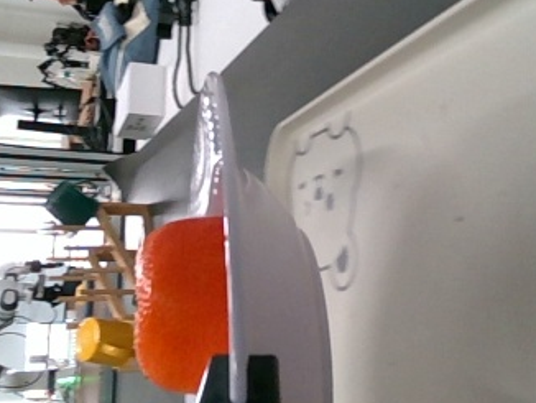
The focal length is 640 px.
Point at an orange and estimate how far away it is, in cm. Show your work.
Location: (180, 268)
Edge pixels: (181, 219), (181, 392)
Size in pixels = 392 − 219 = 173 px
Real size ≈ 5.8 cm
Distance = focal length × real size / size in pixels = 640 × 5.8 / 173 = 21.5 cm
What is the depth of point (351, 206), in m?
0.349
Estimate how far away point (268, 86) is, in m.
0.520
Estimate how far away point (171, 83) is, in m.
1.040
